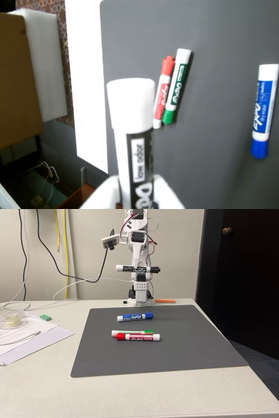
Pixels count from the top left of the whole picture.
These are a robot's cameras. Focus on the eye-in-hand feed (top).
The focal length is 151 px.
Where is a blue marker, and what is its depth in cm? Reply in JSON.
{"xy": [262, 111], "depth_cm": 18.0}
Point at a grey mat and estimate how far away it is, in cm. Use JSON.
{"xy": [218, 43], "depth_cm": 20.2}
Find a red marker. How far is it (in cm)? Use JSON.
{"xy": [161, 93], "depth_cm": 24.8}
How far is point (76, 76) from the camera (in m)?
0.390
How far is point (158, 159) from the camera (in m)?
0.310
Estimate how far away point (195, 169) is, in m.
0.269
